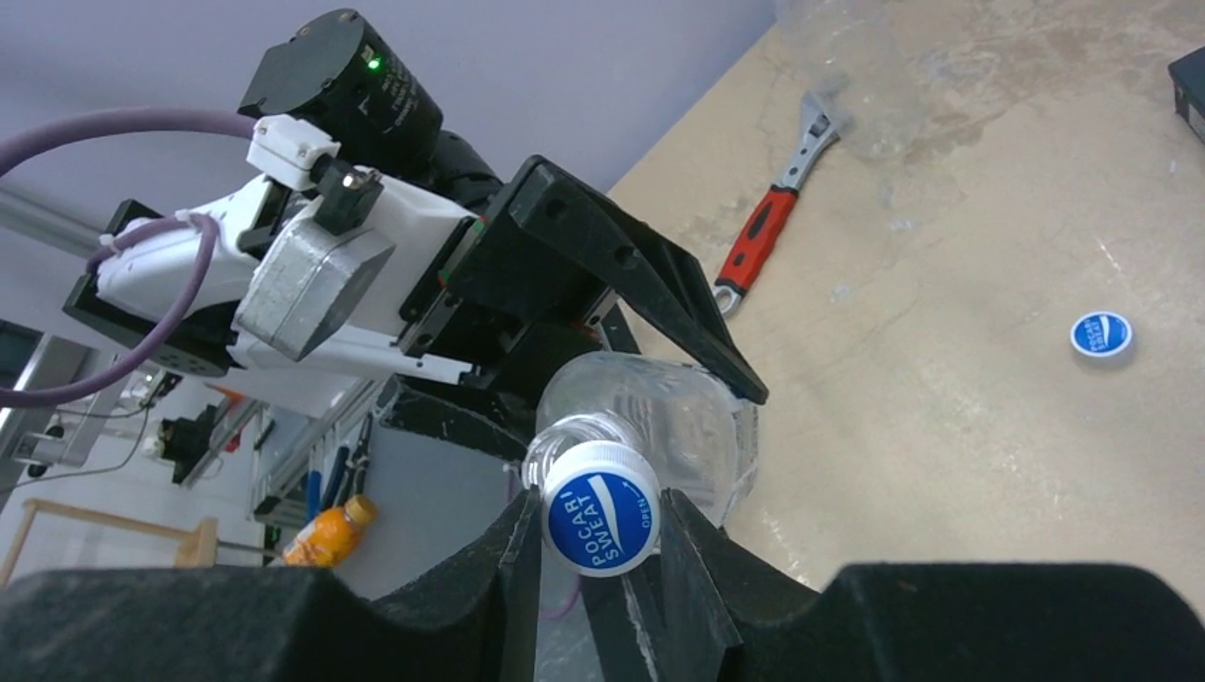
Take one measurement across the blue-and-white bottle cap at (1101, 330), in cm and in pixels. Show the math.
True size ≈ 2.7 cm
Edges: (1101, 311), (1101, 357)
Size in pixels = 357 − 311 = 46 px
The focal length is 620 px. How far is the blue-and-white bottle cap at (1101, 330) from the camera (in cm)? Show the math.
Depth = focal length × true size / size in pixels = 620 × 2.7 / 46 = 36.4 cm
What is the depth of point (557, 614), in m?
0.56
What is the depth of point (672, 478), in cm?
19.6
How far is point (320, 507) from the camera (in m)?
0.92
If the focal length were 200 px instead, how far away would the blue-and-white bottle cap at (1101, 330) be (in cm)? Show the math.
Depth = focal length × true size / size in pixels = 200 × 2.7 / 46 = 11.7 cm
